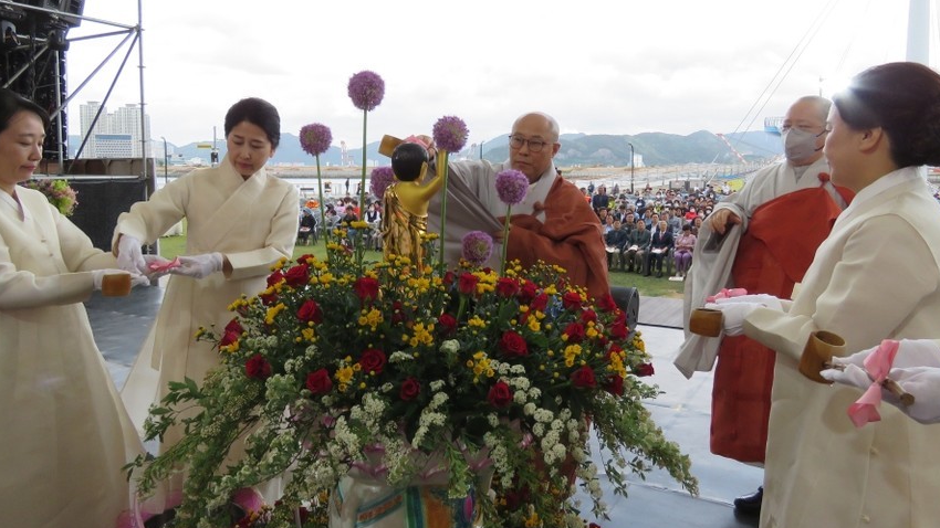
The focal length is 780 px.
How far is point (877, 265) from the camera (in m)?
1.63
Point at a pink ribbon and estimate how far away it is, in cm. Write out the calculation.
Pixel: (875, 390)
Endpoints: (858, 428), (889, 340)
Apparent size = sqrt((889 - 858)^2 + (428 - 340)^2) = 93 px
True size: about 15.1 cm
Depth = focal length * true size / apparent size = 780 * 15.1 / 93 = 126.6 cm
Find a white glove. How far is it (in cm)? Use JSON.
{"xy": [922, 388], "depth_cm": 129.8}
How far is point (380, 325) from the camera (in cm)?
139.2
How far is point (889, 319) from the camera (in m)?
1.62
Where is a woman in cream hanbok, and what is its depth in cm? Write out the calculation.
Pixel: (216, 250)
Endpoints: (136, 422), (269, 104)
Apparent size = sqrt((269 - 136)^2 + (422 - 104)^2) = 345 px
True size: about 114.4 cm
Depth = focal length * true size / apparent size = 780 * 114.4 / 345 = 258.6 cm
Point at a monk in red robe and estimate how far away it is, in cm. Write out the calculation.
Pixel: (759, 268)
Endpoints: (735, 507), (805, 99)
Apparent size = sqrt((805 - 735)^2 + (507 - 99)^2) = 414 px
True size: about 149.1 cm
Depth = focal length * true size / apparent size = 780 * 149.1 / 414 = 280.9 cm
